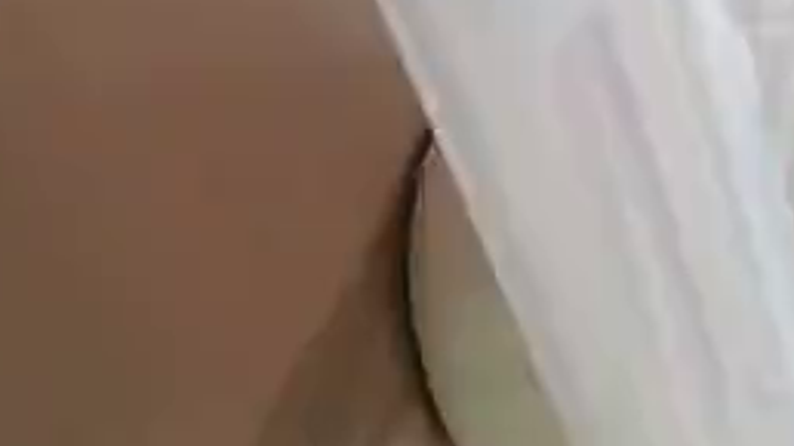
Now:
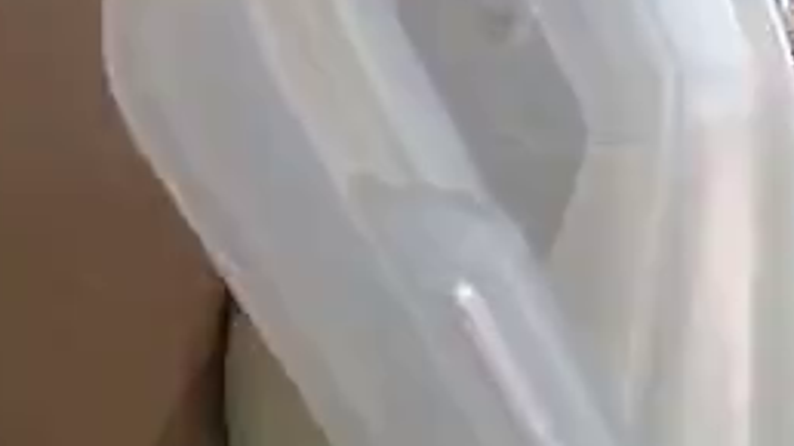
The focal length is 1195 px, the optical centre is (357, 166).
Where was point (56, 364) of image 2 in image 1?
[247, 224]
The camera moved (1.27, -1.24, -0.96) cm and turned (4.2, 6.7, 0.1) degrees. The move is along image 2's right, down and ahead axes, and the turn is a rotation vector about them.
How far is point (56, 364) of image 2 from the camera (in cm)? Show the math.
In image 1: (247, 224)
Lens distortion: small
Without the rotation = (247, 224) rotated by (-4.2, -6.7, -0.1) degrees = (103, 315)
Shift in y = 315 - 364 = -49 px
Pixels from centre = 315 - 166 = 149 px
Depth = (focal length · move down - pixels from centre · move ahead) / shift = (1195 · (-1.24) - 149 · (-0.96)) / (-49) = (-1481.8 - (-143.04)) / (-49) = -1338.76 / (-49) = 27.3 cm
